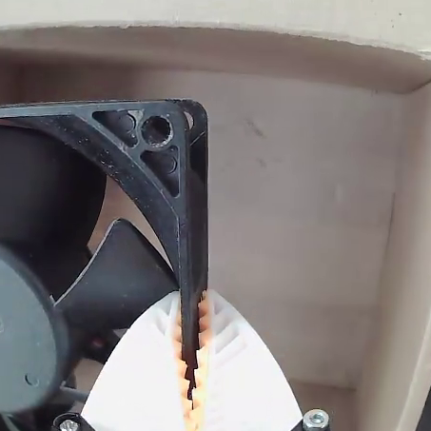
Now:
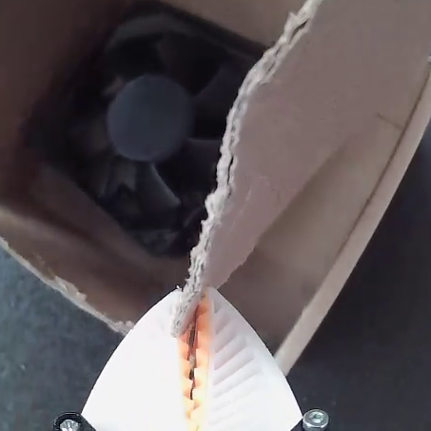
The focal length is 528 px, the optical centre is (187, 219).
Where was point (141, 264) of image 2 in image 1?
hidden
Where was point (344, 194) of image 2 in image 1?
[368, 206]
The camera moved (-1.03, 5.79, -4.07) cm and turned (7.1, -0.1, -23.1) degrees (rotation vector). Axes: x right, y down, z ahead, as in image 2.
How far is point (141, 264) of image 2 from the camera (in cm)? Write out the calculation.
In image 1: hidden, so can't triangulate
Estimated depth ≈ 25.2 cm
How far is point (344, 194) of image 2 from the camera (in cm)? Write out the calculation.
In image 1: (368, 206)
Lens distortion: too large to triangulate
Estimated depth ≈ 23.2 cm
